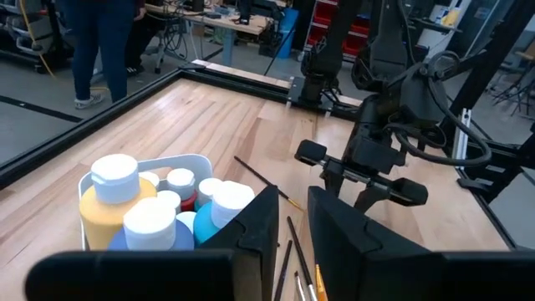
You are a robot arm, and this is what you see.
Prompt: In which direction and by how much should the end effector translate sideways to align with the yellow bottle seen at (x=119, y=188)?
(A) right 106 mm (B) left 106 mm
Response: (B)

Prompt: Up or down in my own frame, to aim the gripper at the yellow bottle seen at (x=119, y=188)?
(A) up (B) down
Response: (B)

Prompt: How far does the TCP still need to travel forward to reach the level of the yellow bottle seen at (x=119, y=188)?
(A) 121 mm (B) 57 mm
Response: (B)

